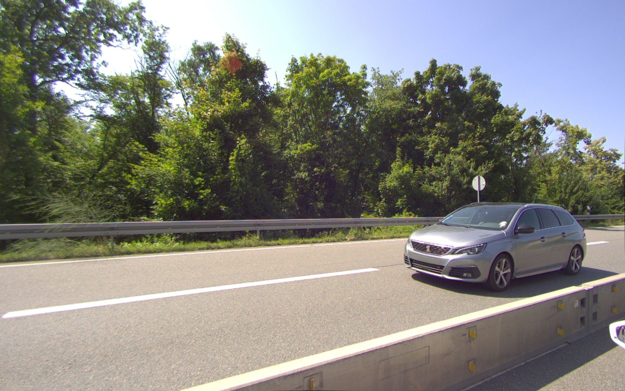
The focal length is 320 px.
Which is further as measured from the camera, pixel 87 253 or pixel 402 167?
pixel 402 167

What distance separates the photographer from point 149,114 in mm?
20736

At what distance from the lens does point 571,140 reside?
30906 mm

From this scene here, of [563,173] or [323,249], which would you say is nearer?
[323,249]

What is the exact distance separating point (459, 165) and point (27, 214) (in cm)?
2201

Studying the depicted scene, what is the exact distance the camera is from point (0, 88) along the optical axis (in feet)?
36.3

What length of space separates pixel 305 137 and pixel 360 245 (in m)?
16.7

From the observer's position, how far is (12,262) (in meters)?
6.61

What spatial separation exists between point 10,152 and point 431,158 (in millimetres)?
22660

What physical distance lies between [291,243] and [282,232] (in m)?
3.45

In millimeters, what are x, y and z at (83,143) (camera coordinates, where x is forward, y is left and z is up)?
(24259, 17526, 3926)

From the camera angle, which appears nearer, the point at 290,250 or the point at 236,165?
the point at 290,250

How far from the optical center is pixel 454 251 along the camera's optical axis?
668 cm

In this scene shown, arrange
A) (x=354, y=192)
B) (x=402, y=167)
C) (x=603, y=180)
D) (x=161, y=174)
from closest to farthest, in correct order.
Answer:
(x=161, y=174)
(x=402, y=167)
(x=354, y=192)
(x=603, y=180)

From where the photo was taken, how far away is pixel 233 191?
13.3 metres

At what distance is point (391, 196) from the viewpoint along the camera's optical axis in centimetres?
2133

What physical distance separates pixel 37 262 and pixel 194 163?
7.61 metres

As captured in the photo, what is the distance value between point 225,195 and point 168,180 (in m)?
2.38

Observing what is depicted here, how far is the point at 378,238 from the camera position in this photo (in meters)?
11.6

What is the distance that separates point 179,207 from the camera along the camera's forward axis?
13131 millimetres

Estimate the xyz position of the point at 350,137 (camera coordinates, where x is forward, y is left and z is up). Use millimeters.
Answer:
(26209, -2876, 4723)

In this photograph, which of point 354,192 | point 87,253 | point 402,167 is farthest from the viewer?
point 354,192

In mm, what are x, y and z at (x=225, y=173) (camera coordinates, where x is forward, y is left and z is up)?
(13306, 3709, 954)
